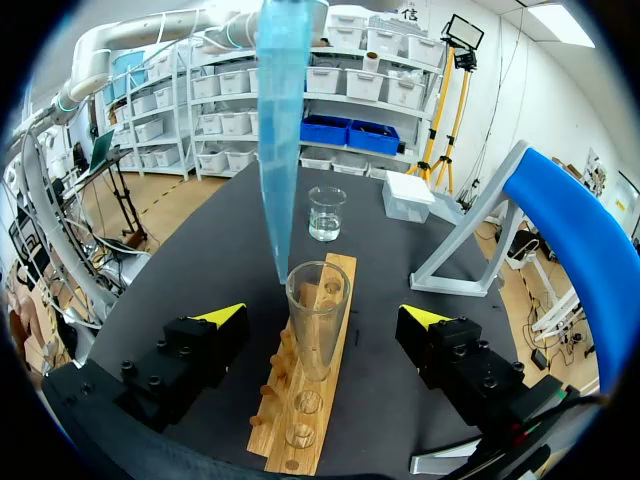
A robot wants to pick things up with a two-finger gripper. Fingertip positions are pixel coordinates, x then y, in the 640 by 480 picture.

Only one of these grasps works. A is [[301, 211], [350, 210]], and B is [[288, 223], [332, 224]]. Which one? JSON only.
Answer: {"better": "A", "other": "slips"}

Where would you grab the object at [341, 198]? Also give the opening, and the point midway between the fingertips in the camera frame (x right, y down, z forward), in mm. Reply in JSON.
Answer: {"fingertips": [[302, 207], [349, 212]], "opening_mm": 85, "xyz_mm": [3, -43, 376]}

